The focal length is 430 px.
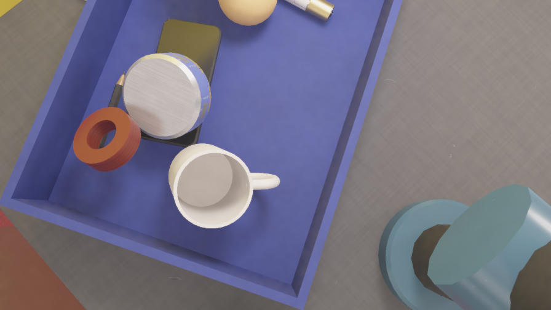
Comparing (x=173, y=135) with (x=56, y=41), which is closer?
(x=173, y=135)

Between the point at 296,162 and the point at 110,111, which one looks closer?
the point at 110,111

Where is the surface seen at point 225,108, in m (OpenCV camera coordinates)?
(-0.057, -0.053, 0.490)

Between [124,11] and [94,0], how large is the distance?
6.9 cm

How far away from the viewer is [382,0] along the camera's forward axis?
516mm

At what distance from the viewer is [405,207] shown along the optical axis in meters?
0.48

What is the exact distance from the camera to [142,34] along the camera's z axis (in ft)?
1.63

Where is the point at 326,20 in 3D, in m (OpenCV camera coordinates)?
(0.059, -0.157, 0.497)

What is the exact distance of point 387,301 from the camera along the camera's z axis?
47.3 centimetres

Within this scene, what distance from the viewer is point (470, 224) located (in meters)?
0.33

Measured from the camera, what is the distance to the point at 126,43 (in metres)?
0.49

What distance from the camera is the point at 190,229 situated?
18.54 inches

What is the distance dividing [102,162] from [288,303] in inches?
8.54

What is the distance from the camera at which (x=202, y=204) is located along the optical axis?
46.5 centimetres

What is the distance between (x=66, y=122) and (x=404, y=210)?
14.77 inches

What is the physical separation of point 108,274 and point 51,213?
0.10m

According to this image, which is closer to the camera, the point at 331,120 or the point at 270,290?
the point at 270,290
